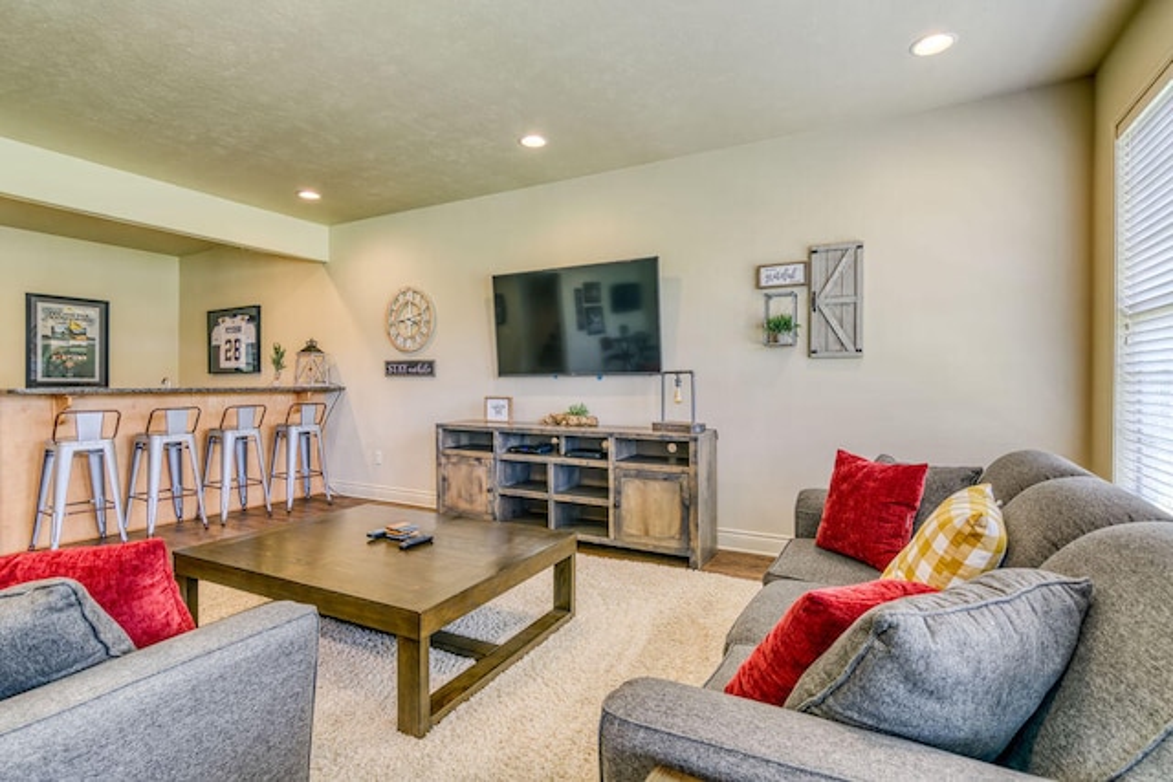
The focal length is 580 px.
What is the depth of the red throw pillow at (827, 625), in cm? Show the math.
Endpoints: (724, 691), (936, 589)
Physical size ≈ 41.2 cm
Size in the image = √((936 - 724)² + (691 - 589)²) = 235 px
Distance = focal length · physical size / size in the image = 580 · 41.2 / 235 = 101.7 cm
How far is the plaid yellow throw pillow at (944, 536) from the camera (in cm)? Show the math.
Endpoints: (881, 574), (1006, 525)
Physical size ≈ 32.8 cm
Size in the image = √((1006 - 881)² + (574 - 525)²) = 134 px
Distance = focal length · physical size / size in the image = 580 · 32.8 / 134 = 142.0 cm
